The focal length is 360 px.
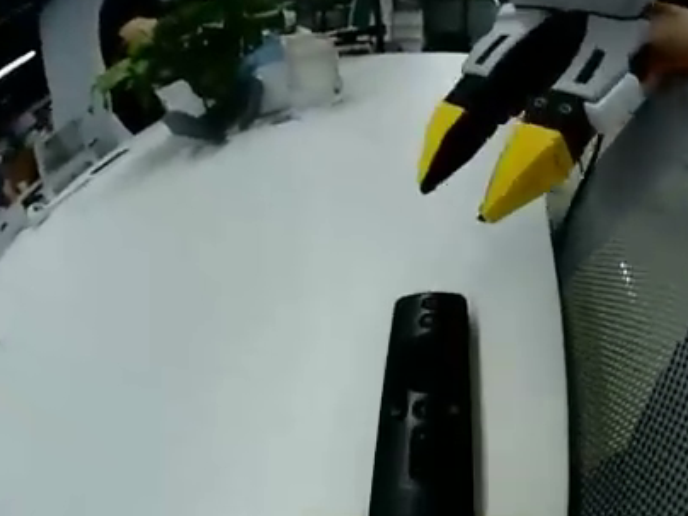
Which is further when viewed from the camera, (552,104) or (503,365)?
(503,365)

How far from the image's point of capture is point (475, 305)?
0.185m

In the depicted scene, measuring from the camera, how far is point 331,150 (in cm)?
40.6

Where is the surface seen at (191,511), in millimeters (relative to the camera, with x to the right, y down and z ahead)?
(-76, 104, 122)

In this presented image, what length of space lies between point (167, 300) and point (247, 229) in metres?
0.088

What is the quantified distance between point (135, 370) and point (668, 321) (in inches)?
12.08

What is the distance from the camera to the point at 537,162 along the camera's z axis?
126 millimetres

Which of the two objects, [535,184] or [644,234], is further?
[644,234]

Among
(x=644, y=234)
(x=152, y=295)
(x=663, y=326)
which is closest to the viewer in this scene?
(x=663, y=326)

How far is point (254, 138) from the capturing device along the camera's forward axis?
1.700ft

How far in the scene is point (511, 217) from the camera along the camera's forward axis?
249 mm

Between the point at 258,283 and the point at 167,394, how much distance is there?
91mm

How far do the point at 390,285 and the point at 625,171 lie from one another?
0.173 m

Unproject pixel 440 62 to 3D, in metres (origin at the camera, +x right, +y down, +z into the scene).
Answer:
(0.260, -0.654, 1.023)

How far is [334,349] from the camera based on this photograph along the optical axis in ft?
0.586

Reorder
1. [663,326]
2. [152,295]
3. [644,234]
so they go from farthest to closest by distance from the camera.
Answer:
[152,295], [644,234], [663,326]

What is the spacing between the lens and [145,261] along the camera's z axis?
30.0 cm

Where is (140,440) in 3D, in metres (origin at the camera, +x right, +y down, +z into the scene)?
(-0.117, 0.086, 0.156)

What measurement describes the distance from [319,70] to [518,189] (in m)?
0.541

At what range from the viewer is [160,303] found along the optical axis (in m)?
0.243

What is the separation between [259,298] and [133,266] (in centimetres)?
16.9

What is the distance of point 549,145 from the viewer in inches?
4.80
